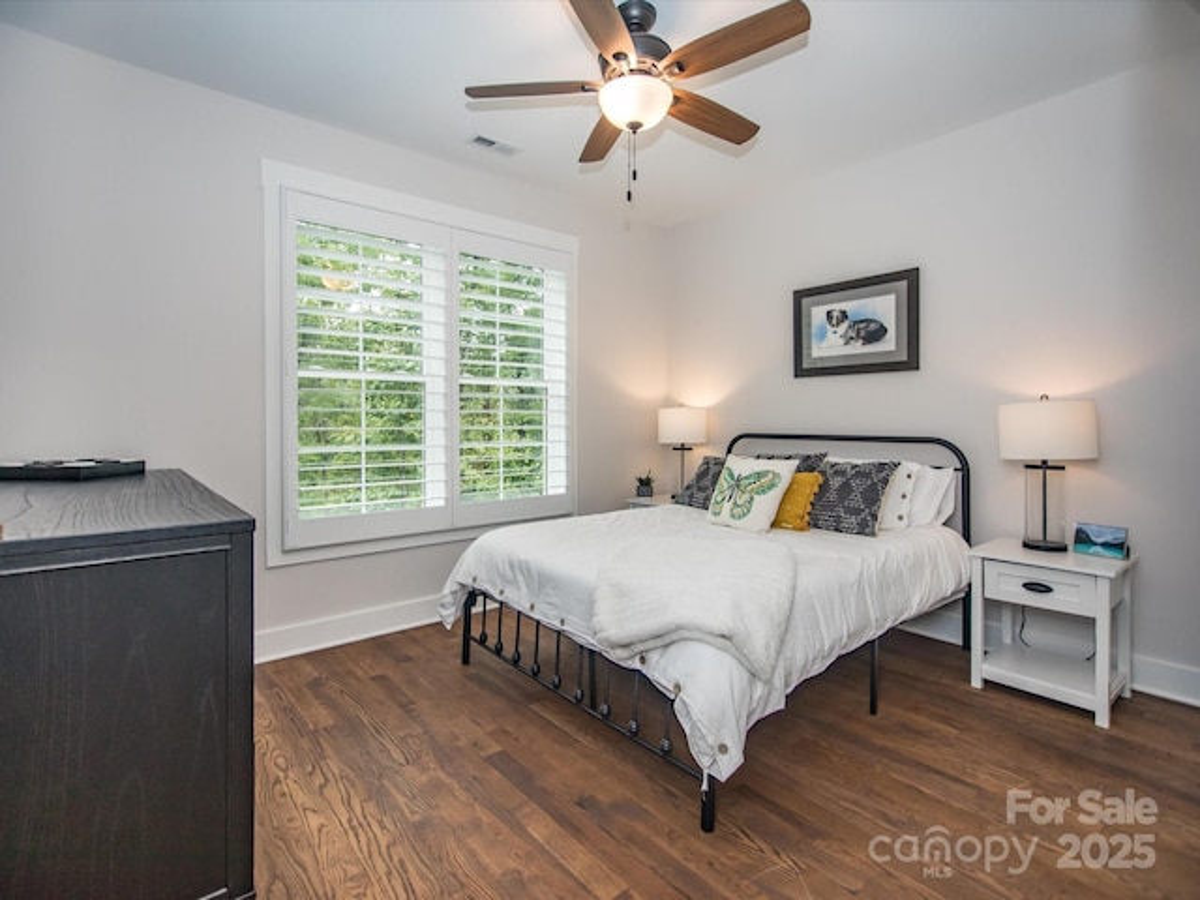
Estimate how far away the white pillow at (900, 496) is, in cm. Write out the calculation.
Opposite edges: (908, 462), (889, 530)
Actual size ≈ 37.3 cm
Size in the image = sqrt((908 - 889)^2 + (530 - 462)^2) = 71 px
Focal length ≈ 610 px
Distance = focal length * actual size / size in the image = 610 * 37.3 / 71 = 320.5 cm
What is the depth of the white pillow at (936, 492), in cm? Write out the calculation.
Opposite edges: (931, 466), (931, 525)
Actual size ≈ 31.5 cm
Size in the image = 525 - 466 = 59 px
Distance = focal length * actual size / size in the image = 610 * 31.5 / 59 = 325.7 cm
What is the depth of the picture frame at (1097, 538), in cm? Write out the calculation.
Opposite edges: (1073, 538), (1129, 545)
Actual size ≈ 25.2 cm
Size in the image = sqrt((1129 - 1073)^2 + (545 - 538)^2) = 56 px
Distance = focal length * actual size / size in the image = 610 * 25.2 / 56 = 274.5 cm
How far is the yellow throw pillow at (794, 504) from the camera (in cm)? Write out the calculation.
Opposite edges: (806, 471), (789, 530)
Actual size ≈ 31.7 cm
Size in the image = sqrt((806 - 789)^2 + (530 - 471)^2) = 61 px
Distance = focal length * actual size / size in the image = 610 * 31.7 / 61 = 317.0 cm
